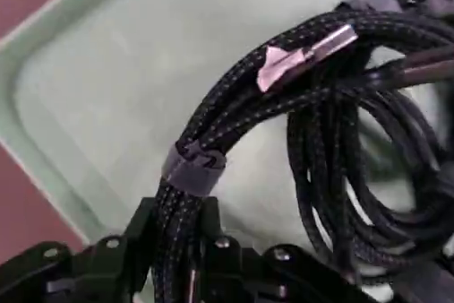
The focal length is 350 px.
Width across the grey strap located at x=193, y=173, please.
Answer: 2.0 centimeters
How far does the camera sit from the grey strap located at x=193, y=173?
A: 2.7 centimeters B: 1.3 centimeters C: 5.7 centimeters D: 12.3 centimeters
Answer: D
